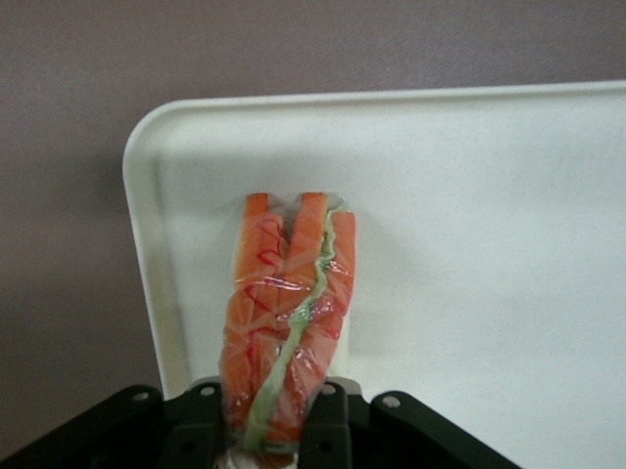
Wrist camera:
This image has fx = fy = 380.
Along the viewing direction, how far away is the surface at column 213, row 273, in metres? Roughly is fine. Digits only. 0.20
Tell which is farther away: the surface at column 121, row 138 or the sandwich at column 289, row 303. surface at column 121, row 138
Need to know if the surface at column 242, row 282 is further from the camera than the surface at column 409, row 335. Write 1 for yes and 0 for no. 0
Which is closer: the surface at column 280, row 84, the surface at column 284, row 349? surface at column 284, row 349
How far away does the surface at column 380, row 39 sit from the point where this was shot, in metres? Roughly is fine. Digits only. 0.17
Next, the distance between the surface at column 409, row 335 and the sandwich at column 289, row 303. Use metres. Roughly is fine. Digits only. 0.10
